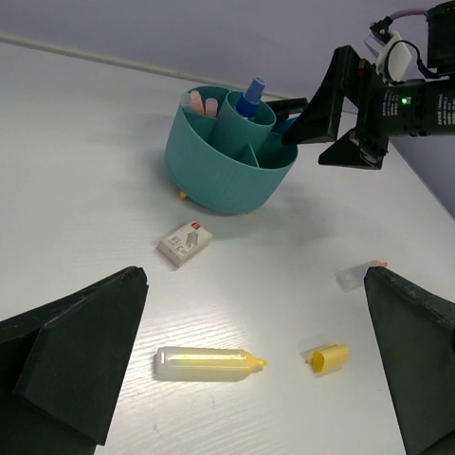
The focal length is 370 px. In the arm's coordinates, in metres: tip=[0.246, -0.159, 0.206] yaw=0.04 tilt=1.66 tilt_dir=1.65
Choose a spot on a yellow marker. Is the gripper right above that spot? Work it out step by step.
Yellow marker: at (176, 364)
Going straight down, the gripper lands at: (145, 423)
Error right in the image: about 0.014 m
Error up in the image: about 0.045 m
Image right, in the arm's axes = (cos(yaw), sin(yaw)) = (cos(0.04), sin(0.04)) = (0.999, 0.040)
Image up, in the arm's axes = (-sin(yaw), cos(yaw)) = (-0.040, 0.999)
Move = error right * image right + error up * image up = 0.014 * (0.999, 0.040) + 0.045 * (-0.040, 0.999) = (0.012, 0.046) m
Goal = tip + move = (0.246, -0.159) + (0.012, 0.046) = (0.258, -0.113) m
Length of the move = sqrt(0.012^2 + 0.046^2) = 0.048 m
Lined up (within 0.02 m)? 0.048 >= 0.02, so no
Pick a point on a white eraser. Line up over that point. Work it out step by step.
White eraser: at (181, 245)
Going straight down, the gripper lands at: (145, 423)
Error right in the image: about -0.004 m
Error up in the image: about 0.165 m
Image right, in the arm's axes = (cos(yaw), sin(yaw)) = (cos(0.04), sin(0.04)) = (0.999, 0.040)
Image up, in the arm's axes = (-sin(yaw), cos(yaw)) = (-0.040, 0.999)
Move = error right * image right + error up * image up = -0.004 * (0.999, 0.040) + 0.165 * (-0.040, 0.999) = (-0.011, 0.165) m
Goal = tip + move = (0.246, -0.159) + (-0.011, 0.165) = (0.235, 0.006) m
Length of the move = sqrt((-0.011)^2 + 0.165^2) = 0.165 m
Lined up before moving (within 0.02 m)? 0.165 >= 0.02, so no
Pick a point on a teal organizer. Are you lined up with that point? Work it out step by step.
Teal organizer: at (227, 160)
Going straight down, the gripper lands at: (145, 423)
Error right in the image: about 0.012 m
Error up in the image: about 0.227 m
Image right, in the arm's axes = (cos(yaw), sin(yaw)) = (cos(0.04), sin(0.04)) = (0.999, 0.040)
Image up, in the arm's axes = (-sin(yaw), cos(yaw)) = (-0.040, 0.999)
Move = error right * image right + error up * image up = 0.012 * (0.999, 0.040) + 0.227 * (-0.040, 0.999) = (0.003, 0.227) m
Goal = tip + move = (0.246, -0.159) + (0.003, 0.227) = (0.249, 0.068) m
Length of the move = sqrt(0.003^2 + 0.227^2) = 0.227 m
Lined up (within 0.02 m)? 0.227 >= 0.02, so no
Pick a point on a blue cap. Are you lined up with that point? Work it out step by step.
Blue cap: at (248, 103)
Going straight down, the gripper lands at: (145, 423)
Error right in the image: about 0.019 m
Error up in the image: about 0.292 m
Image right, in the arm's axes = (cos(yaw), sin(yaw)) = (cos(0.04), sin(0.04)) = (0.999, 0.040)
Image up, in the arm's axes = (-sin(yaw), cos(yaw)) = (-0.040, 0.999)
Move = error right * image right + error up * image up = 0.019 * (0.999, 0.040) + 0.292 * (-0.040, 0.999) = (0.007, 0.292) m
Goal = tip + move = (0.246, -0.159) + (0.007, 0.292) = (0.253, 0.133) m
Length of the move = sqrt(0.007^2 + 0.292^2) = 0.292 m
Lined up (within 0.02 m)? 0.292 >= 0.02, so no
